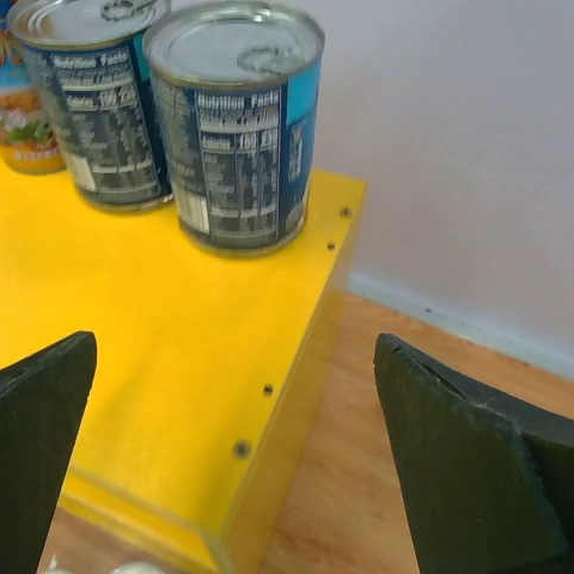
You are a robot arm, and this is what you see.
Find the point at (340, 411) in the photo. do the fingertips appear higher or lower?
Higher

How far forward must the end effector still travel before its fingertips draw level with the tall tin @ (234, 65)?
About 12.4 cm

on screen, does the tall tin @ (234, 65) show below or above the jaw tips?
Above

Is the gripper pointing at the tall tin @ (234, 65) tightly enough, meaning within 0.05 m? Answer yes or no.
Yes

